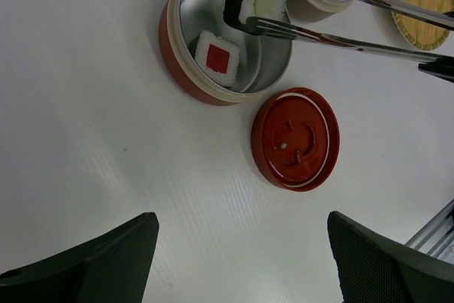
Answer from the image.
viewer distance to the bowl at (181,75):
251 millimetres
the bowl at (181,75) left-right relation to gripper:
left
